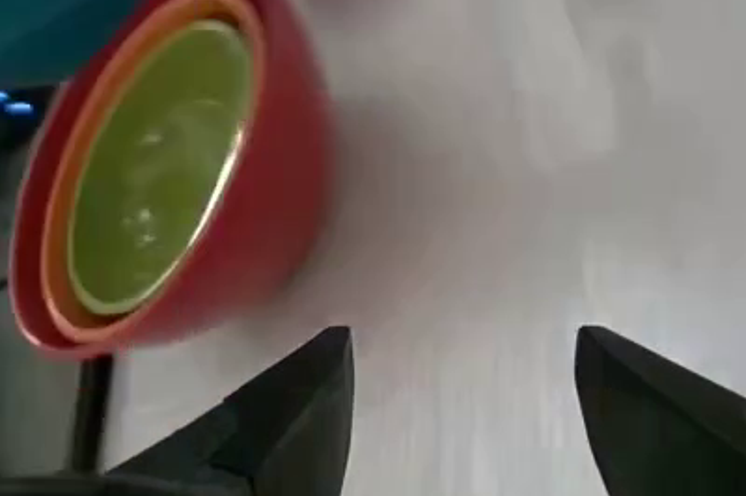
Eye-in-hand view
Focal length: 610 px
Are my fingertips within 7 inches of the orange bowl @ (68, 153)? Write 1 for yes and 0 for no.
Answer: 0
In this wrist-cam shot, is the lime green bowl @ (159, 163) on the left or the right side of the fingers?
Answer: My answer: left.
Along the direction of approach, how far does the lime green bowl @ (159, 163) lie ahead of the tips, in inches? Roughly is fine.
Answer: About 10 inches.
